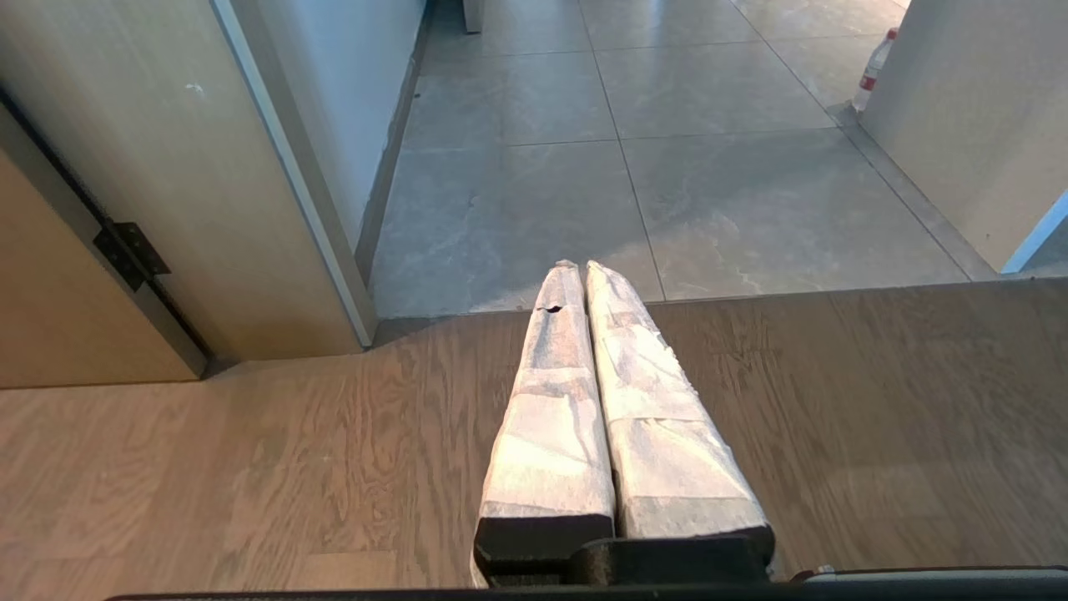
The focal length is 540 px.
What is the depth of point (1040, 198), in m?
0.954
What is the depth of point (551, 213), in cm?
124.0
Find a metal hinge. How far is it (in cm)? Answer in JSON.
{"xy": [120, 240], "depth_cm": 76.8}
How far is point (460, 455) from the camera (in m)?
0.832
